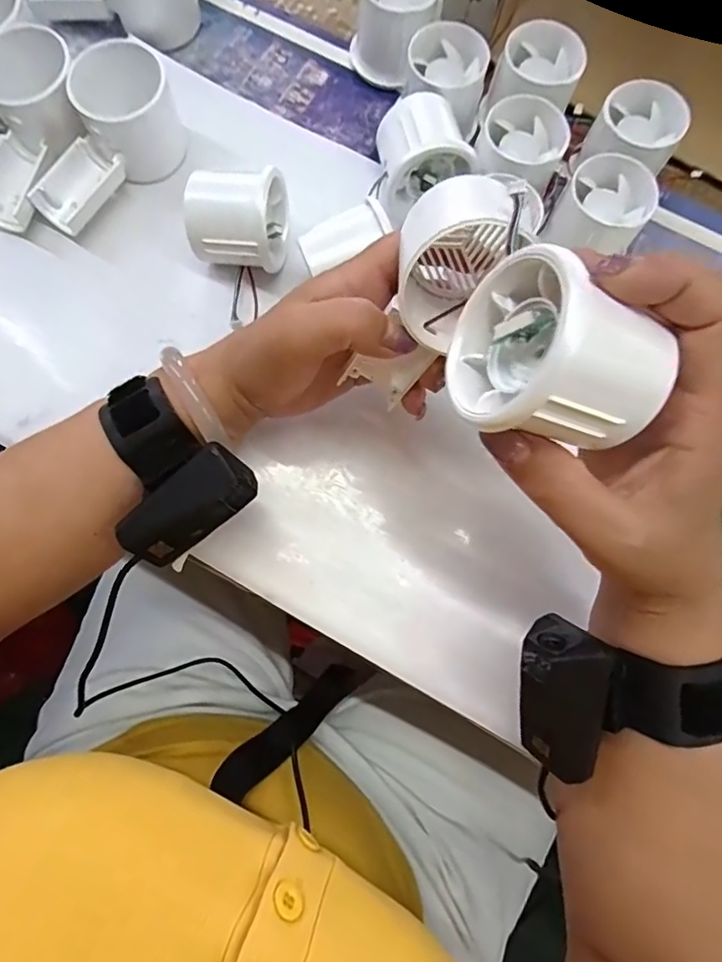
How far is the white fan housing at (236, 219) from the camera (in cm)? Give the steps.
Endpoints: (269, 166), (269, 274)
Real size ≈ 6.7 cm
Apparent size = 274 − 166 = 108 px
Focal length ≈ 540 px
Depth = focal length × real size ÷ apparent size = 540 × 6.7 ÷ 108 = 33.5 cm
